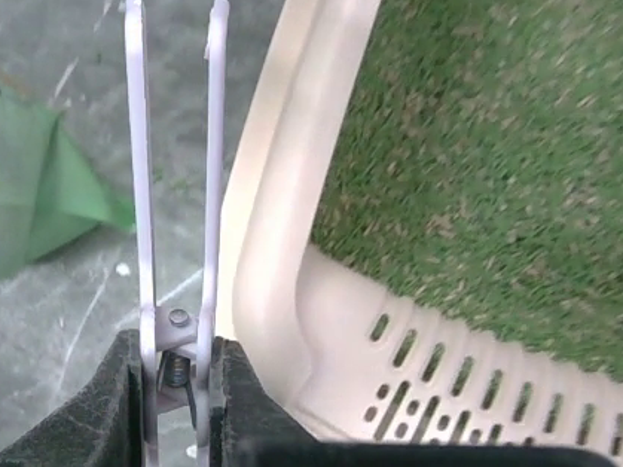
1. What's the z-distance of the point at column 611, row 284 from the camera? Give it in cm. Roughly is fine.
33
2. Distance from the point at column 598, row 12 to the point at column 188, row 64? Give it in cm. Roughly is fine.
20
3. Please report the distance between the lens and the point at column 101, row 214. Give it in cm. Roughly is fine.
31
